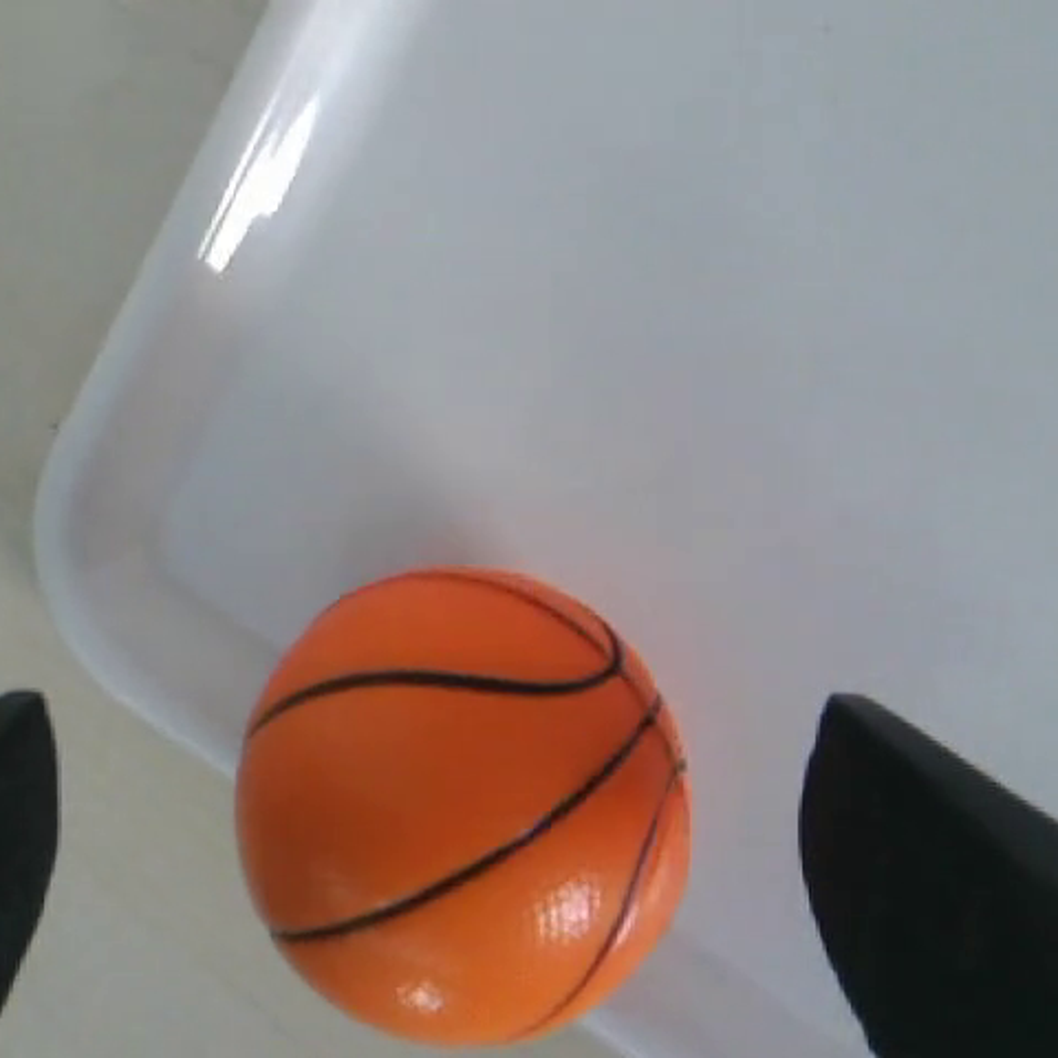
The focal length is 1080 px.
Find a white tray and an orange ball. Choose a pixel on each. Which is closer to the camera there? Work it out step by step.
White tray: pixel (726, 318), depth: about 15.9 cm
Orange ball: pixel (461, 792), depth: about 11.5 cm
Compare the depths: 11.5 < 15.9
Closer to the camera: orange ball
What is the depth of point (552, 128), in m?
0.16
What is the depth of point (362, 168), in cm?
16.8
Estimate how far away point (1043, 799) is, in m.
0.16
